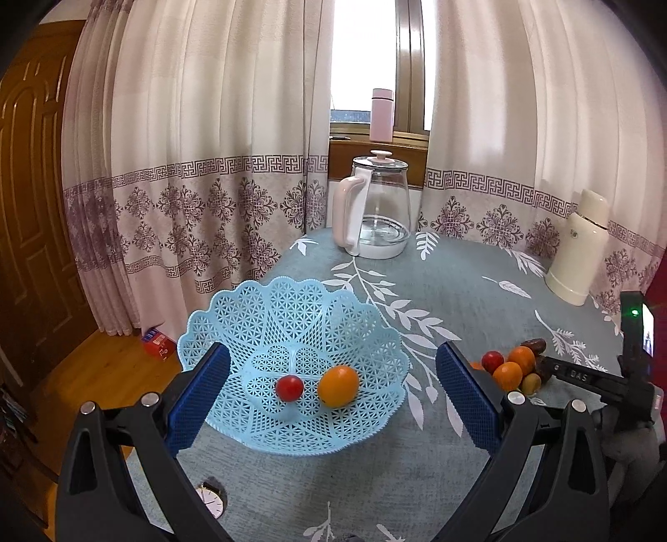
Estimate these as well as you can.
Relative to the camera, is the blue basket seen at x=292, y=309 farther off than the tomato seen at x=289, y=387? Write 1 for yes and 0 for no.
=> 1
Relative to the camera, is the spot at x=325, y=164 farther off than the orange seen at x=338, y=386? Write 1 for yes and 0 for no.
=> 1
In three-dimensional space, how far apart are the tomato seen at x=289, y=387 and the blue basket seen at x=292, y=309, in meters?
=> 0.117
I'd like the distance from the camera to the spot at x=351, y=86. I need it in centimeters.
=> 69.2
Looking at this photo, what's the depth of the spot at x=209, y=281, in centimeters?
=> 83.2
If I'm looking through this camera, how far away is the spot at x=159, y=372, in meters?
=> 0.997
